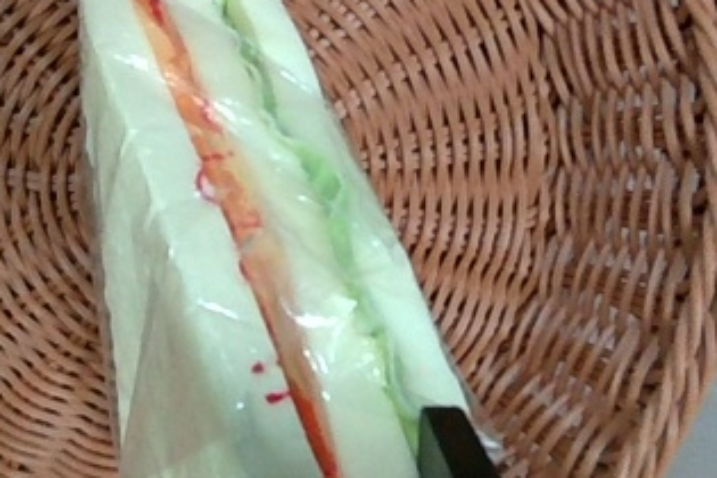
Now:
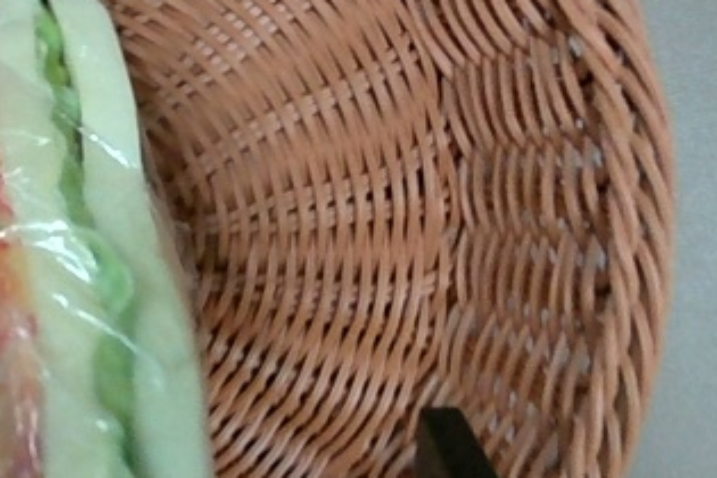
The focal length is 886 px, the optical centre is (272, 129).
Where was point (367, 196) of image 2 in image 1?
[479, 138]
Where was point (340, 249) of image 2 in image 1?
[455, 185]
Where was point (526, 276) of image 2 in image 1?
[625, 203]
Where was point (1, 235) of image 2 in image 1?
[223, 146]
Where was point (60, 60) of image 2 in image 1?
[231, 10]
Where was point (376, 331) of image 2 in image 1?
[485, 259]
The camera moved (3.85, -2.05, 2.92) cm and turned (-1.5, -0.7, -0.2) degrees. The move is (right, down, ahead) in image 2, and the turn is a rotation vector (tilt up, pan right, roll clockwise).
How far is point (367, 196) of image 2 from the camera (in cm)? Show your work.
Match in image 1: (479, 138)
Lens distortion: small
Without the rotation = (479, 138) rotated by (1.5, 0.7, 0.2) degrees = (490, 116)
Shift in x = 490 − 367 = 123 px
Pixels from centre = 490 − 272 = 218 px
Depth = (focal length × move right − pixels from centre × move ahead) / shift = (886 × 3.85 − 218 × 2.92) / 123 = (3411.1 − 636.56) / 123 = 2774.54 / 123 = 22.6 cm
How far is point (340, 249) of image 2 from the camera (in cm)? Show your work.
Match in image 1: (455, 185)
Lens distortion: small
Without the rotation = (455, 185) rotated by (1.5, 0.7, 0.2) degrees = (466, 163)
Shift in x = 466 − 340 = 126 px
Pixels from centre = 466 − 272 = 194 px
Depth = (focal length × move right − pixels from centre × move ahead) / shift = (886 × 3.85 − 194 × 2.92) / 126 = (3411.1 − 566.48) / 126 = 2844.62 / 126 = 22.6 cm
